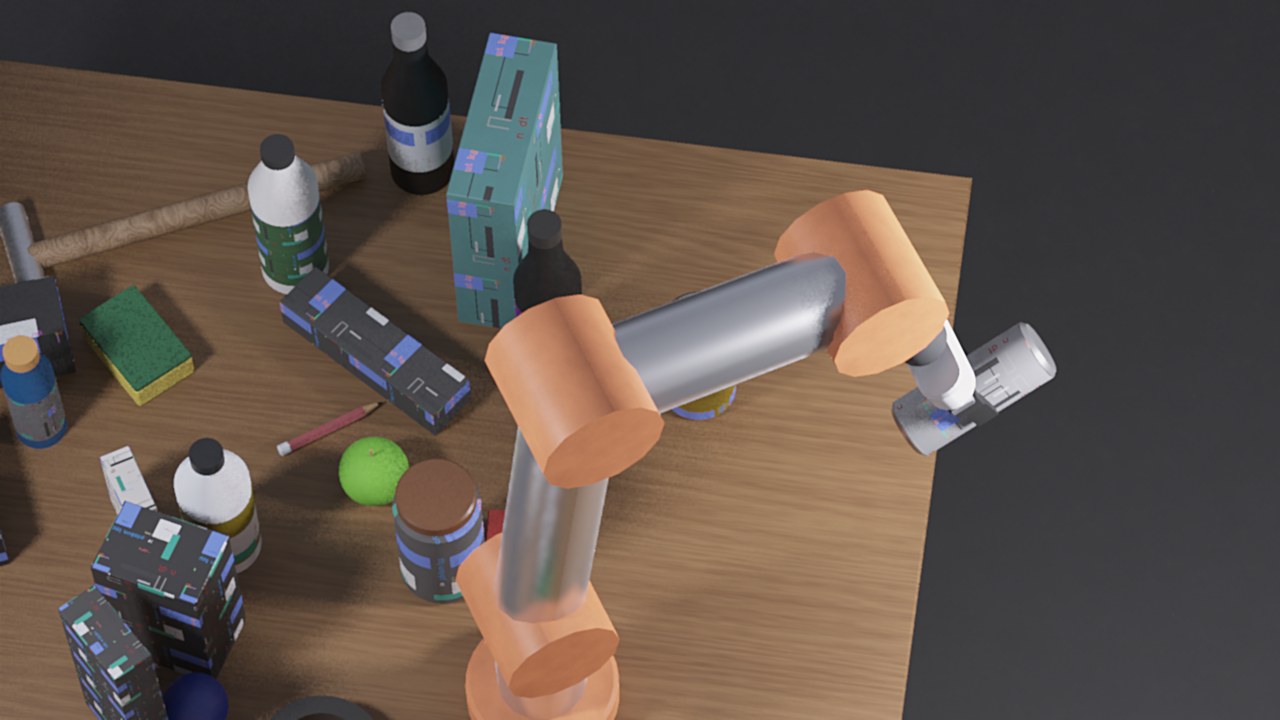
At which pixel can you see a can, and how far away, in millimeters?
[994,380], 3374 millimeters

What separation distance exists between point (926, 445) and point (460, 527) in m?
0.40

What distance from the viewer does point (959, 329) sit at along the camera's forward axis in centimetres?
447.2

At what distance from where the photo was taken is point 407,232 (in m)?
3.77

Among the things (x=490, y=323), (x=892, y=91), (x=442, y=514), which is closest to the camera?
(x=442, y=514)

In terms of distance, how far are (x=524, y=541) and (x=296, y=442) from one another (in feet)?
1.55

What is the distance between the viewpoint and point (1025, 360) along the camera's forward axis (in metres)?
3.37

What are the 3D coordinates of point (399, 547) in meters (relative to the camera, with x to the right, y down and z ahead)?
(-0.207, 0.161, 3.525)

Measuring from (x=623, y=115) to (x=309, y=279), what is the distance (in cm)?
98.2

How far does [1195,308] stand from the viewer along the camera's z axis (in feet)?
14.71

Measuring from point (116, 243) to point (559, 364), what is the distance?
0.81m

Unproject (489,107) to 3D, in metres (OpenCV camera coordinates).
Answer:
(-0.131, -0.220, 3.573)

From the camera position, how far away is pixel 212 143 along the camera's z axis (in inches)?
150.26

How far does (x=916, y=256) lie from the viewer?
3.21 meters

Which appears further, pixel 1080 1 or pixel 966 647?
pixel 1080 1

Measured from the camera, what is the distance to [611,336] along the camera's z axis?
3092 millimetres

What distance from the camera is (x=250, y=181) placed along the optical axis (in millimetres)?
3625

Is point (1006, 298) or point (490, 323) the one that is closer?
point (490, 323)
